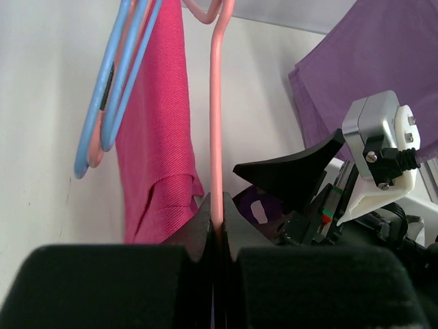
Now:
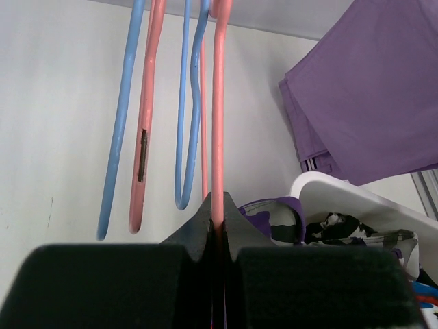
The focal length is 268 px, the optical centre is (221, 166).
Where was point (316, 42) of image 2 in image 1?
[324, 35]
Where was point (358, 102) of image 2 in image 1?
[367, 91]
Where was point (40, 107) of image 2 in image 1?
[59, 92]
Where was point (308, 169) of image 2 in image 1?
hidden
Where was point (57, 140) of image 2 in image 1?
[75, 124]
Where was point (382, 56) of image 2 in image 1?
[391, 45]
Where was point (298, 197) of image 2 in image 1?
hidden
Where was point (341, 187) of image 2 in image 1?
hidden
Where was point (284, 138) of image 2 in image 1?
[292, 128]
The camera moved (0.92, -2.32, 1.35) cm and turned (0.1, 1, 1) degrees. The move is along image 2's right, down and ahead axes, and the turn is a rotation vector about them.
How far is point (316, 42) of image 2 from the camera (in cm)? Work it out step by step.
Match in image 1: (324, 35)
Lens distortion: small
Corrected for the turn = (324, 35) rotated by (-0.1, -1, -1) degrees = (316, 35)
Parallax in y = 35 − 42 = -7 px, too small to triangulate
Depth ≈ 70.2 cm
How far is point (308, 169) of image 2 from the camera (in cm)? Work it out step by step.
Match in image 1: hidden, so can't triangulate
Depth ≈ 52.3 cm
